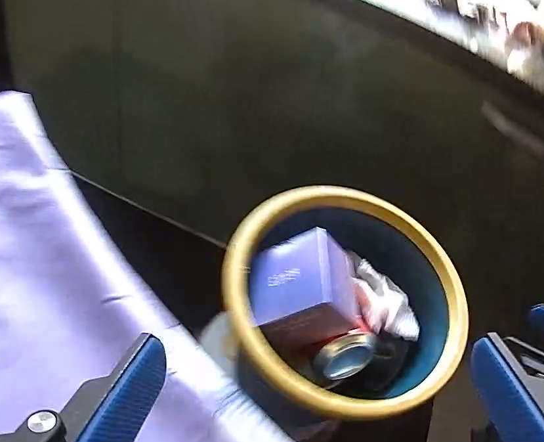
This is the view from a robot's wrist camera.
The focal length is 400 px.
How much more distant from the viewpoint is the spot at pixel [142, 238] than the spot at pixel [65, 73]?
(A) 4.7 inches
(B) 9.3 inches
B
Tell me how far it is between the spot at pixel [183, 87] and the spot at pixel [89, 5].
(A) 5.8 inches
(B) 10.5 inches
B
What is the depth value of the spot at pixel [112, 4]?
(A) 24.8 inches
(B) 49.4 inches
A
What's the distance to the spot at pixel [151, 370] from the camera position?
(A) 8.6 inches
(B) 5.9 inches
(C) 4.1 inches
C
